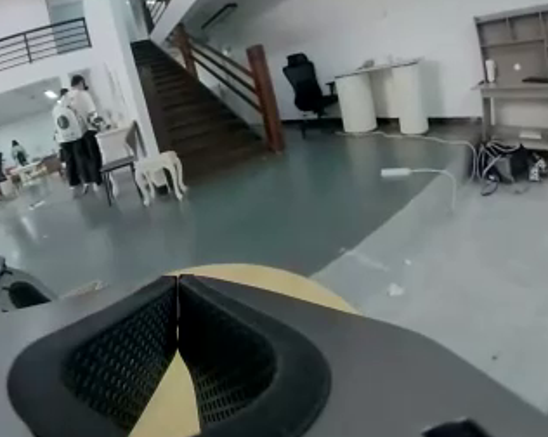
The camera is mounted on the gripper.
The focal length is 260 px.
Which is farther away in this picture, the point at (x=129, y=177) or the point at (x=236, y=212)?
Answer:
The point at (x=129, y=177).
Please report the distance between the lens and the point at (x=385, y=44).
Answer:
Approx. 2.75 m.
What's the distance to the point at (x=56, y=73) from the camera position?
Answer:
Approx. 3.56 m.
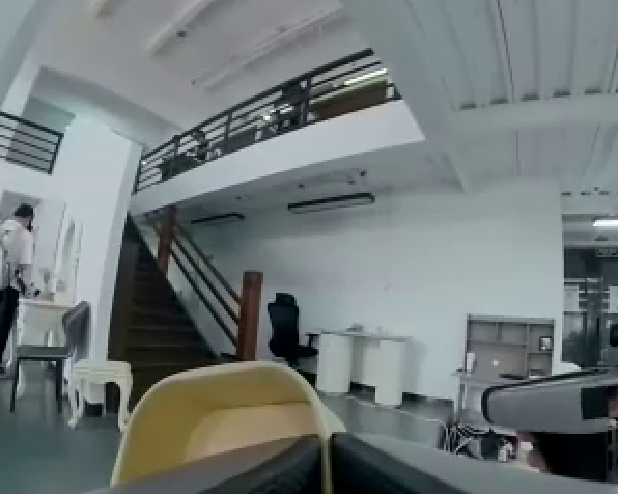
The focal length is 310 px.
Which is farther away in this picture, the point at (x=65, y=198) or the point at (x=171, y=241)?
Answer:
The point at (x=171, y=241).
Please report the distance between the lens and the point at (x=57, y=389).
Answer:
Approx. 1.88 m.
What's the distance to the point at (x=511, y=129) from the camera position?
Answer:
Approx. 2.18 m.
